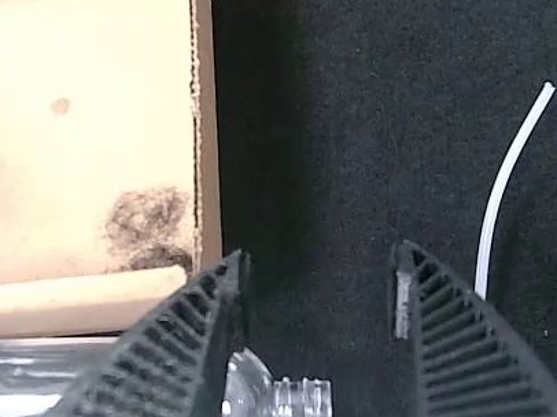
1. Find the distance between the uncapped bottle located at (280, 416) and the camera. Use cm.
I'd say 15.4 cm.
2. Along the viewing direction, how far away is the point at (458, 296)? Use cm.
I'd estimate 11.3 cm.
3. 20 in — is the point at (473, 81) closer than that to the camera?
Yes.
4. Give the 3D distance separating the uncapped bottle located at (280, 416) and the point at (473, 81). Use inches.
Somewhere around 4.9 in.
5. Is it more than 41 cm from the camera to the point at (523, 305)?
No.
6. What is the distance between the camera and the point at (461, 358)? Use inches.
About 3.9 in from the camera.
